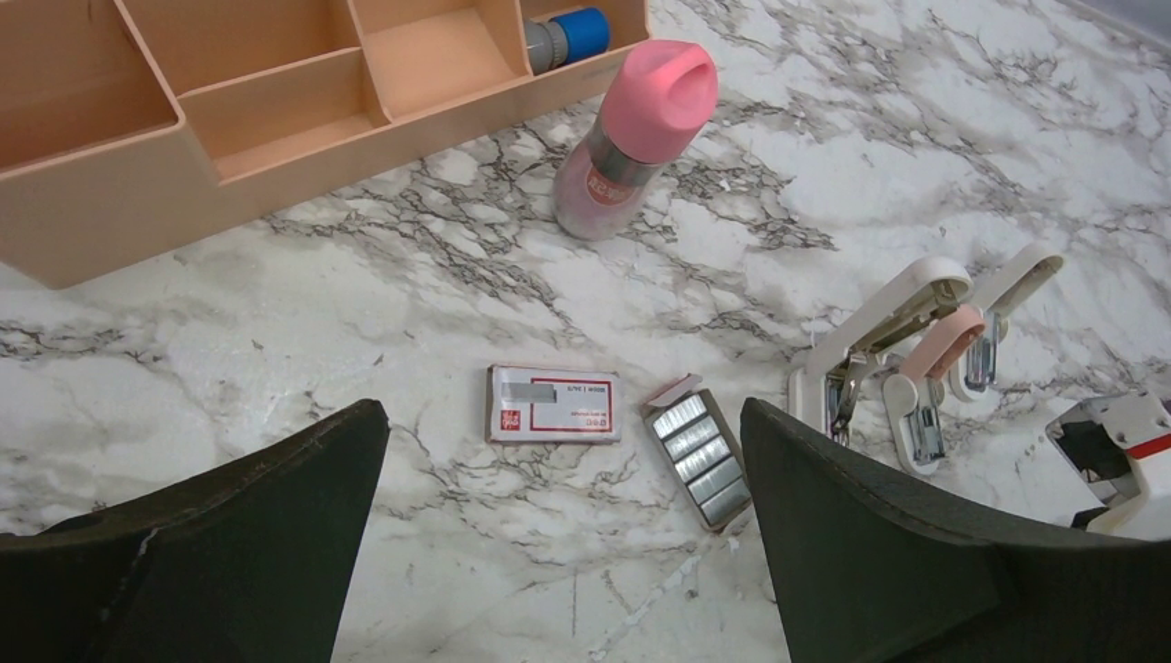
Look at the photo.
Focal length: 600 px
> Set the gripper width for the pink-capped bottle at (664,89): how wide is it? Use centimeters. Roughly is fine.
4 cm
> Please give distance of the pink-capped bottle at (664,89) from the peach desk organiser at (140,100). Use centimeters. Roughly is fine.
23 cm
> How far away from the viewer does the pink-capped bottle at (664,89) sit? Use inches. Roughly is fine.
9 in
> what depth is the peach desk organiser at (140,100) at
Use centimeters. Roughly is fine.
27 cm
